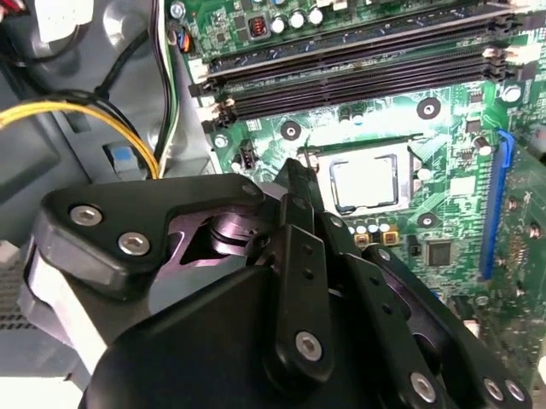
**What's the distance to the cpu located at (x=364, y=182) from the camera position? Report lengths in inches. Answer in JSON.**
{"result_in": 8.0}

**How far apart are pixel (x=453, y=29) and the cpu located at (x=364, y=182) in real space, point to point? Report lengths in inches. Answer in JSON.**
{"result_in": 3.5}

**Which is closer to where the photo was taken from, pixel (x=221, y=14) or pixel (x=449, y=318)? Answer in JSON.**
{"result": "pixel (x=449, y=318)"}

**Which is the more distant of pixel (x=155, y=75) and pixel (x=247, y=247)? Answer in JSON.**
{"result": "pixel (x=155, y=75)"}

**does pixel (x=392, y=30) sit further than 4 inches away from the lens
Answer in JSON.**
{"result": true}

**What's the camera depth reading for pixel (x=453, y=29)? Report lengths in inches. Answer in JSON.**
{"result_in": 6.0}

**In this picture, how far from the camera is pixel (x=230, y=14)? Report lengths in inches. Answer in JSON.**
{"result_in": 6.6}

